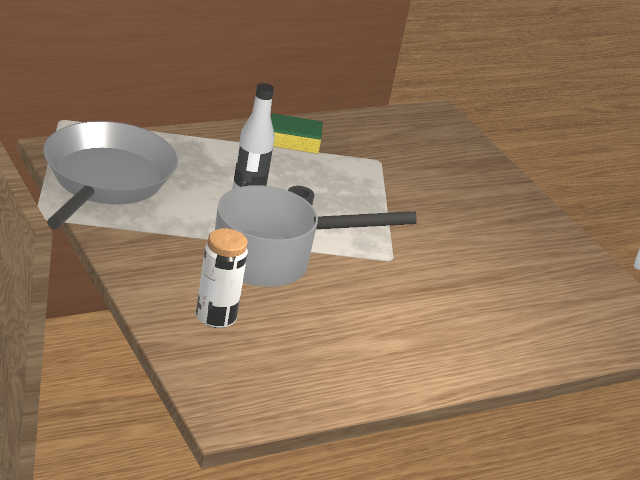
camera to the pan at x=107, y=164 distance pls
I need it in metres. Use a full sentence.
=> From where the picture was taken, the pan at x=107, y=164 is about 2.72 metres away.
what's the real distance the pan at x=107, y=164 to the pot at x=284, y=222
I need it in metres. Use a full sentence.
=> The 3D distance between the pan at x=107, y=164 and the pot at x=284, y=222 comes to 0.36 metres.
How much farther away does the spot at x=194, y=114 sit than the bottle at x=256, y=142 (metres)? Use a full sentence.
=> Relative to the camera, the spot at x=194, y=114 is deeper than the bottle at x=256, y=142 by 0.59 metres.
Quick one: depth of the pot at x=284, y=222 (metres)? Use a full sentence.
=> The pot at x=284, y=222 is at a depth of 2.60 metres.
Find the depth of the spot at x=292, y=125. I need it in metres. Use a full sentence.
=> The spot at x=292, y=125 lies at roughly 2.89 metres from the camera.
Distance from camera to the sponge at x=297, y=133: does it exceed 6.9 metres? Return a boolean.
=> false
